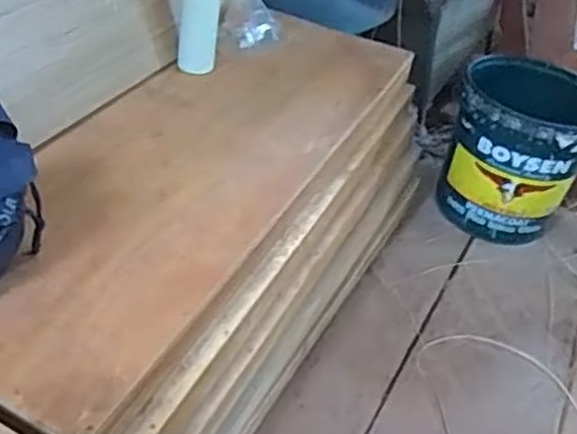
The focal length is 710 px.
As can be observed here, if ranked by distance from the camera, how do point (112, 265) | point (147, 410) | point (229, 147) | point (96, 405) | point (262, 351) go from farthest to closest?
point (229, 147) > point (262, 351) > point (112, 265) > point (147, 410) > point (96, 405)

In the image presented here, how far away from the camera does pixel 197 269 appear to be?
89.2 cm

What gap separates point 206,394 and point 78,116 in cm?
48.0

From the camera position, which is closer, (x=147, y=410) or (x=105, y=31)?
(x=147, y=410)

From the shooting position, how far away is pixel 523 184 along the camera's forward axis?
1.497 m

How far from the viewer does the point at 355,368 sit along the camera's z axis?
1.235 m

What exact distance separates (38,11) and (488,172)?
3.078ft

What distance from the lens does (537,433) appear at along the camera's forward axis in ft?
3.910

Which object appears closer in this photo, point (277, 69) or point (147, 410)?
point (147, 410)

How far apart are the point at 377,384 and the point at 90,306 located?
0.572 metres

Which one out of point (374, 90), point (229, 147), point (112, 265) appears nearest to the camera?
point (112, 265)

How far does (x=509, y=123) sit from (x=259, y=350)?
0.732 metres

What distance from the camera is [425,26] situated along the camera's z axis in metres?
1.682

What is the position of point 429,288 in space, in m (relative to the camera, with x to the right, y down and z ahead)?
(0.278, 0.140, 1.434)

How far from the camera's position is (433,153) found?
1.928 metres

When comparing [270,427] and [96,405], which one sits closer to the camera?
[96,405]

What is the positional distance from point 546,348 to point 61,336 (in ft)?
3.053

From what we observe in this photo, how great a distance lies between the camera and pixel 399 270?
1491 millimetres

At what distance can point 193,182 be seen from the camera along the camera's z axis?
1.035 meters

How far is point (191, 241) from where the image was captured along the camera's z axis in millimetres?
926

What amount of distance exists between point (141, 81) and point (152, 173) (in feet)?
0.806

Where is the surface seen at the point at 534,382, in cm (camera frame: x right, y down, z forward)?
(42.6, 28.7, 128.3)

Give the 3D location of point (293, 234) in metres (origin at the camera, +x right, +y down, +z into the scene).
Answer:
(0.007, 0.025, 1.077)
